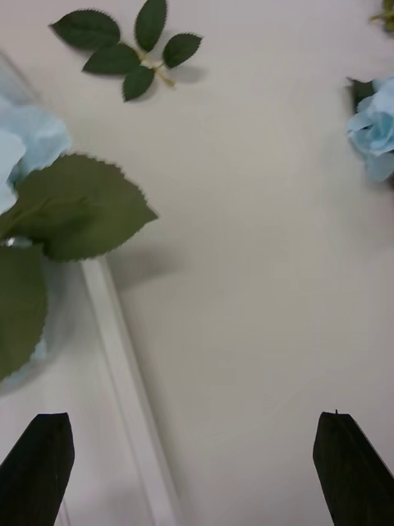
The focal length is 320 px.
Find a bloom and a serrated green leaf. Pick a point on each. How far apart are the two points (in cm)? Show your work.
Bloom: pixel (373, 128), depth ≈ 32.1 cm
Serrated green leaf: pixel (92, 29), depth ≈ 32.5 cm
Difference in the image plane ≈ 30.2 cm
Depth difference = 32.5 − 32.1 = 0.4 cm
Distance = √(difference in the image plane² + depth difference²) = √(30.2² + 0.4²) = 30.2 cm
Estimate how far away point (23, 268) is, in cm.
21.7
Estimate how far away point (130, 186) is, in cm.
22.6
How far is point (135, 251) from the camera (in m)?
0.28
